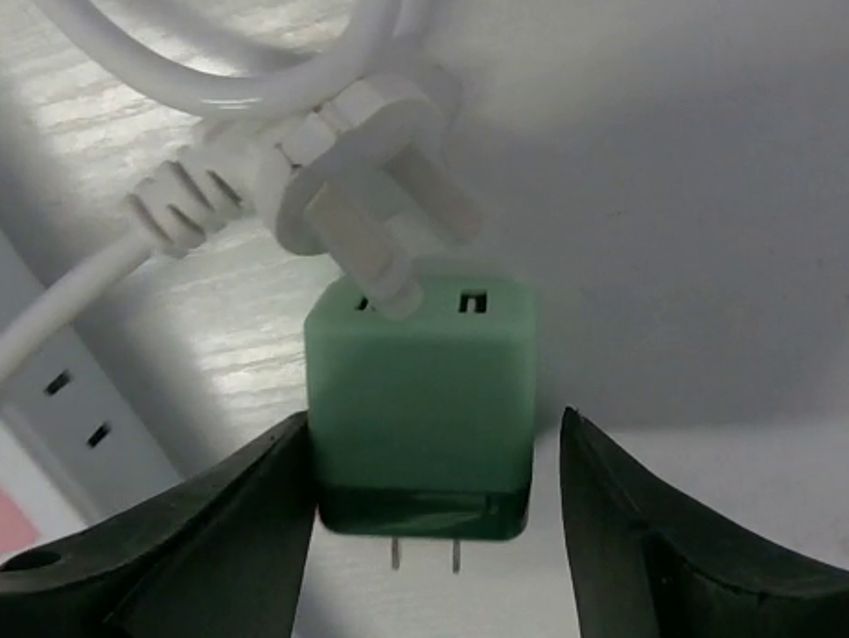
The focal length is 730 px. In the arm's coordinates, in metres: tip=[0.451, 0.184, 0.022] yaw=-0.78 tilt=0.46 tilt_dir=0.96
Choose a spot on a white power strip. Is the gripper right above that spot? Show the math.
White power strip: at (65, 456)
Going straight down, the gripper lands at: (436, 431)
Gap right in the image ≈ -0.067 m
Gap up in the image ≈ 0.004 m
Image right, in the arm's axes = (cos(yaw), sin(yaw)) = (cos(-0.78), sin(-0.78)) = (0.711, -0.703)
Image up, in the arm's axes = (-sin(yaw), cos(yaw)) = (0.703, 0.711)
Move = gap right × image right + gap up × image up = -0.067 × (0.711, -0.703) + 0.004 × (0.703, 0.711) = (-0.045, 0.050) m
New position = tip + move = (0.451, 0.184) + (-0.045, 0.050) = (0.406, 0.234) m
Length of the move = √((-0.045)² + 0.050²) = 0.067 m
Lined up (within 0.02 m)? 0.067 ≥ 0.02, so no
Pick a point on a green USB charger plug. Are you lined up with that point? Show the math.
Green USB charger plug: at (420, 401)
Going straight down, the gripper lands at: (436, 431)
Gap right in the image ≈ -0.001 m
Gap up in the image ≈ 0.018 m
Image right, in the arm's axes = (cos(yaw), sin(yaw)) = (cos(-0.78), sin(-0.78)) = (0.711, -0.703)
Image up, in the arm's axes = (-sin(yaw), cos(yaw)) = (0.703, 0.711)
Move = gap right × image right + gap up × image up = -0.001 × (0.711, -0.703) + 0.018 × (0.703, 0.711) = (0.012, 0.014) m
New position = tip + move = (0.451, 0.184) + (0.012, 0.014) = (0.463, 0.198) m
Length of the move = √(0.012² + 0.014²) = 0.018 m
Lined up (within 0.02 m)? 0.018 < 0.02, so yes
